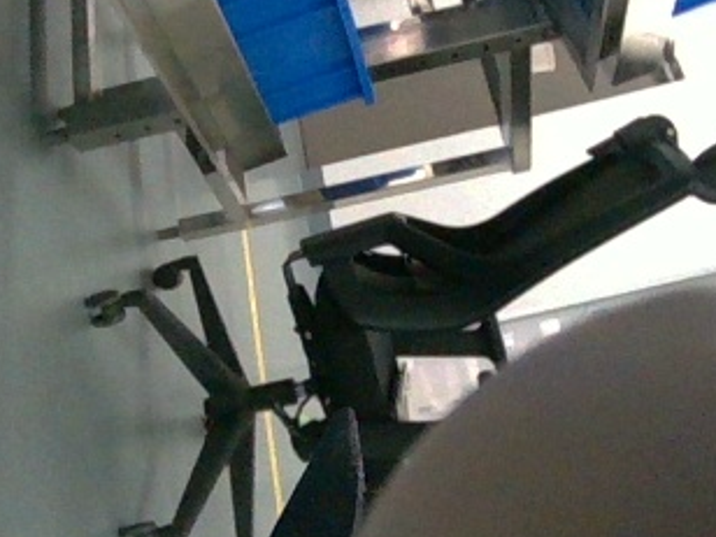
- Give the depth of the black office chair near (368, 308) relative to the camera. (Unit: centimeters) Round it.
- Approximately 157 cm
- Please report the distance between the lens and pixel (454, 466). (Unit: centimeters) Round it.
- Approximately 8 cm
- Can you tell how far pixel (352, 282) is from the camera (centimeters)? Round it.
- Approximately 159 cm
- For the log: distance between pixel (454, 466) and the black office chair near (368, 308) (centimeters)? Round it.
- Approximately 149 cm
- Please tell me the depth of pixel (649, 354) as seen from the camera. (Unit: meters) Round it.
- Approximately 0.08 m
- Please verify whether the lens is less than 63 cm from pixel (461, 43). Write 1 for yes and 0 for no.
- 0
